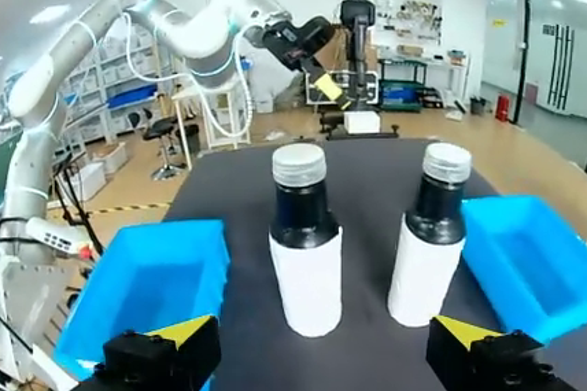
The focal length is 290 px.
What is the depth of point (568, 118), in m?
2.599
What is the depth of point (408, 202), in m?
0.525
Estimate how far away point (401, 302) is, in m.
0.299
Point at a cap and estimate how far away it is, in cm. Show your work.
Location: (299, 162)
Opposite edges: (273, 166), (325, 166)
Span in pixels = 325 − 273 = 52 px
Real span ≈ 3.7 cm
Depth = focal length × real span ÷ span in pixels = 290 × 3.7 ÷ 52 = 20.6 cm
